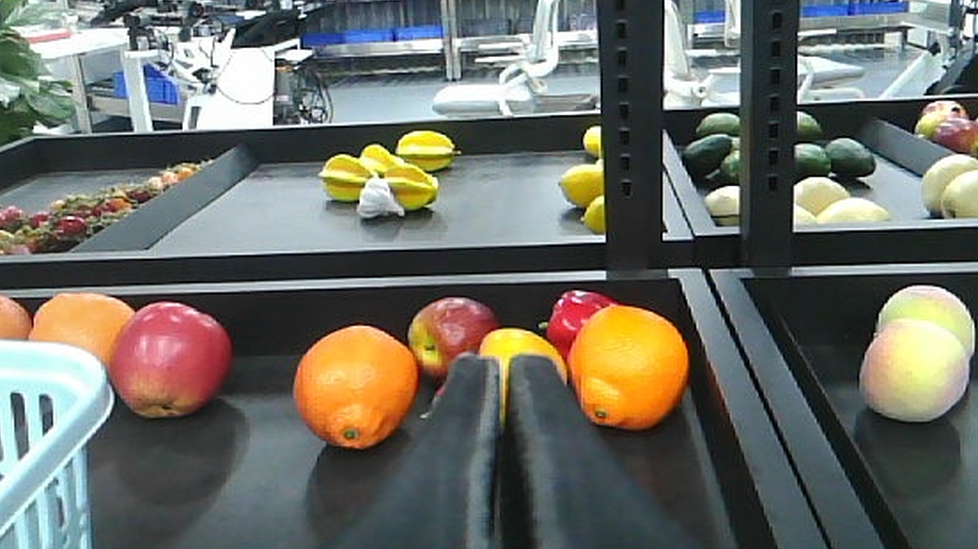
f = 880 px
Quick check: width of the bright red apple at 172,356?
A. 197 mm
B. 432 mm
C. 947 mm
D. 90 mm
D.

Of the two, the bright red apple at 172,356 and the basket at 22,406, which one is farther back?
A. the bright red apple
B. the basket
A.

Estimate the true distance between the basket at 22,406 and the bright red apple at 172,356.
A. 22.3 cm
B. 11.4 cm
A.

